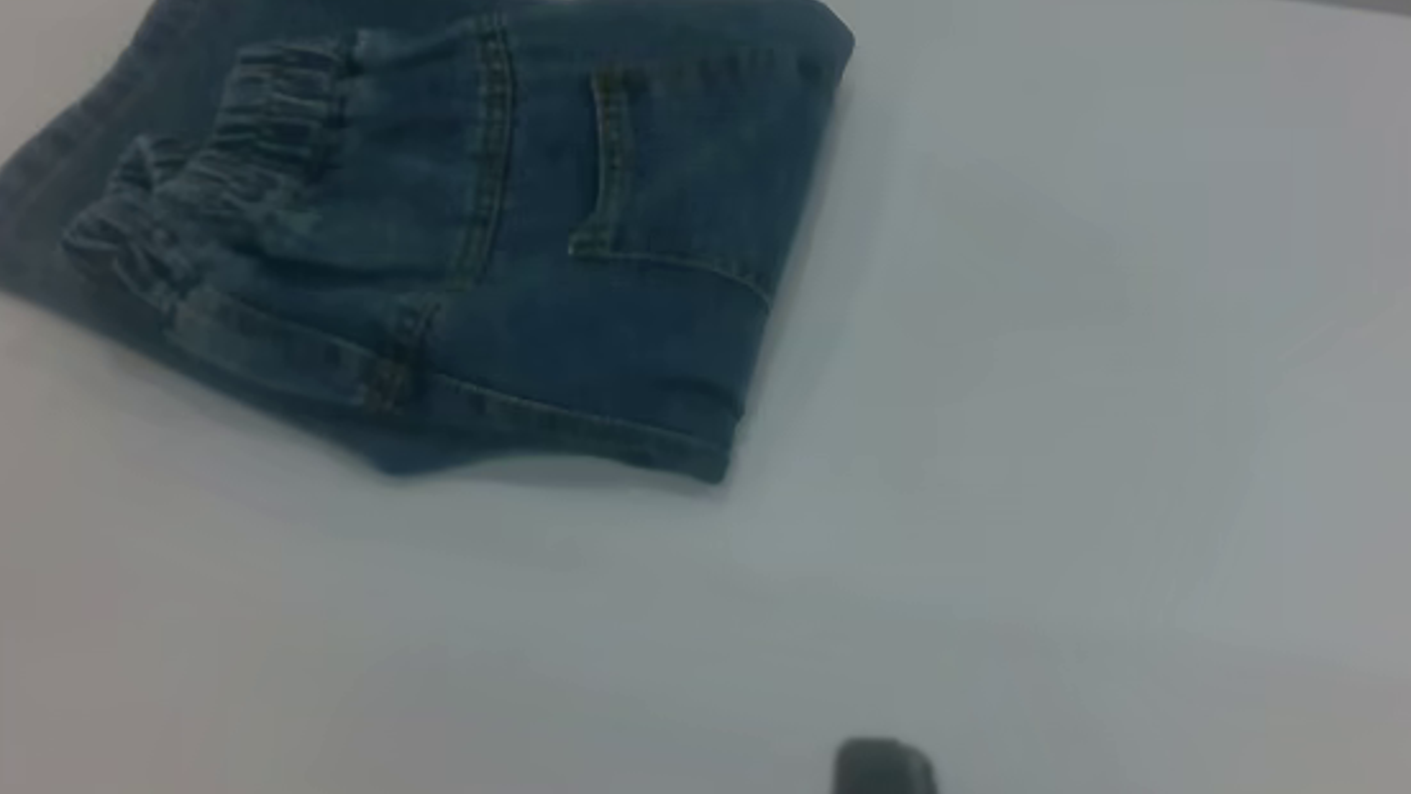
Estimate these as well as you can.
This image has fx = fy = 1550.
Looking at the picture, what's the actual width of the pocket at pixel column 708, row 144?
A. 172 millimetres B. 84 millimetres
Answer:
B
